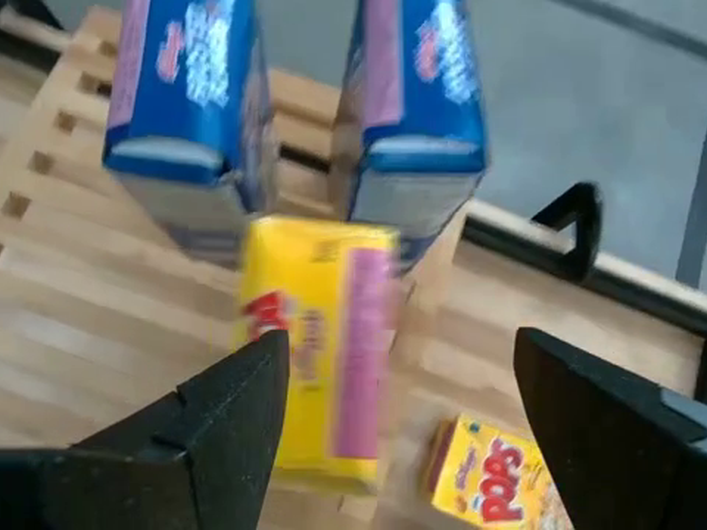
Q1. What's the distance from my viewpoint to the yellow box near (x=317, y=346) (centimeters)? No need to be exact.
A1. 12 centimeters.

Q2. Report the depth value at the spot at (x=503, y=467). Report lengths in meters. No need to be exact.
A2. Roughly 0.36 meters.

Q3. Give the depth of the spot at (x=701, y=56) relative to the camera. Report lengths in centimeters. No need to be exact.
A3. The camera is 154 centimeters from the spot at (x=701, y=56).

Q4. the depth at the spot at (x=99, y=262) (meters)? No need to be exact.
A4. About 0.25 meters.

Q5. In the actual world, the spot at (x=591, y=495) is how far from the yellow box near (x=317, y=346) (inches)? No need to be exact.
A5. Roughly 3 inches in a straight line.

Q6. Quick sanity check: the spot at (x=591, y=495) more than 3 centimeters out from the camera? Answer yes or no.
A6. Yes.

